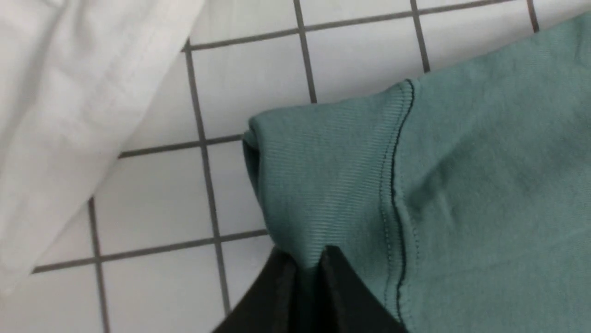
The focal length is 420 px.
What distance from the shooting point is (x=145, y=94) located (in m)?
0.15

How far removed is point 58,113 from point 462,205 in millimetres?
152

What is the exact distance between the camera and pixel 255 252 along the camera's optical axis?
0.536ft

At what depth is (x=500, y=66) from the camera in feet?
0.54

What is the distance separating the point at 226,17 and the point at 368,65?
0.204ft

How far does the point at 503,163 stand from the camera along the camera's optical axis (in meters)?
0.16

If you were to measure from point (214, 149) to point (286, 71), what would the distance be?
4.4cm

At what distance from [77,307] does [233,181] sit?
0.08 m

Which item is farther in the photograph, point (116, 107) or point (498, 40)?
point (498, 40)

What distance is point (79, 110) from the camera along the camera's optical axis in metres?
0.15

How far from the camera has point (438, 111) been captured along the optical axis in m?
0.16

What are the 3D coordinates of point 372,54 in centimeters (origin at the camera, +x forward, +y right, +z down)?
(17.2, 3.1, -4.8)

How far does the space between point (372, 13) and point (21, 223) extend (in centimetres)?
15.9

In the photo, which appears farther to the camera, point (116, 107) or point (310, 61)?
point (310, 61)

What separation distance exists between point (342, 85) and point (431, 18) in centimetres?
4.7

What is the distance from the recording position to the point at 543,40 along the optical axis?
6.61 inches

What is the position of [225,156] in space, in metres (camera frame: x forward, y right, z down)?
(0.168, -0.029, -0.006)

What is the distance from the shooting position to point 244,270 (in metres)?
0.16

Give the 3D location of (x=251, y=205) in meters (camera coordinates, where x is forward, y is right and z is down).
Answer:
(0.165, -0.018, 0.013)

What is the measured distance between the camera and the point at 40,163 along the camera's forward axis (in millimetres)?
153
